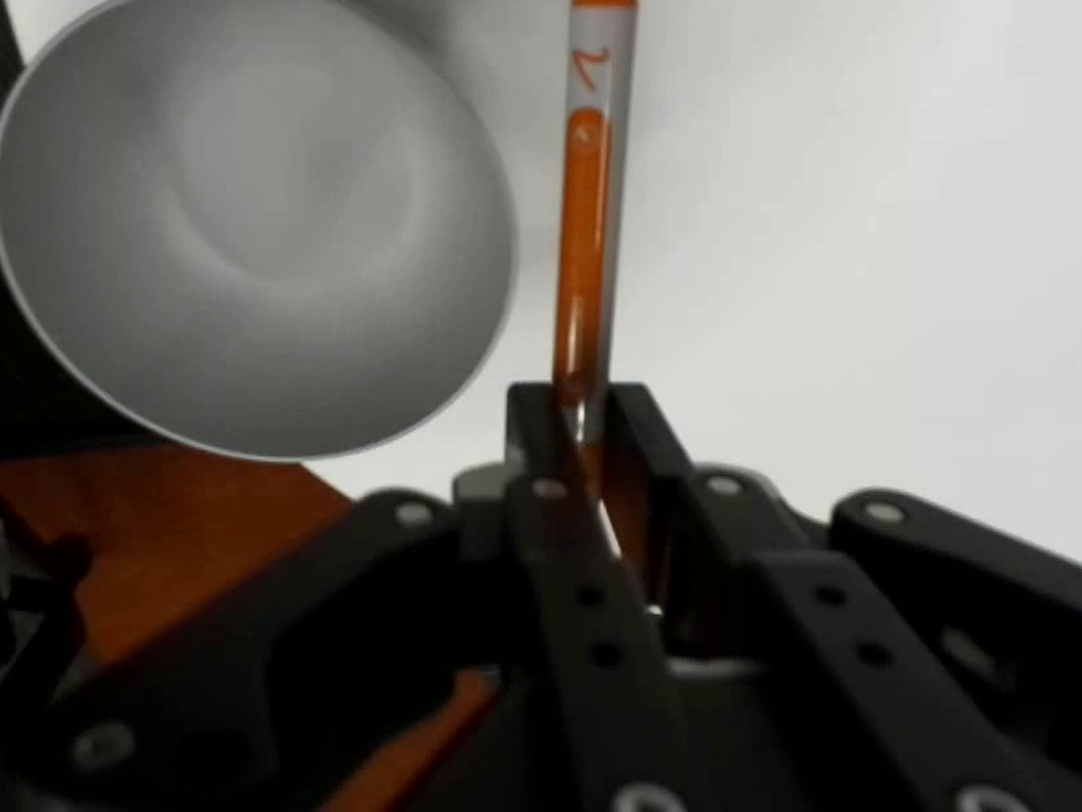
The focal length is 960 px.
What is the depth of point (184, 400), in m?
0.372
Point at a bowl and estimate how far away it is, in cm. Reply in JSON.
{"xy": [251, 196], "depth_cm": 37.7}
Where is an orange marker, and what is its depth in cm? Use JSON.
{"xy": [600, 8], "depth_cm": 14.7}
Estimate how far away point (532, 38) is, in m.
0.333
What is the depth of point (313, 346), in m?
0.389
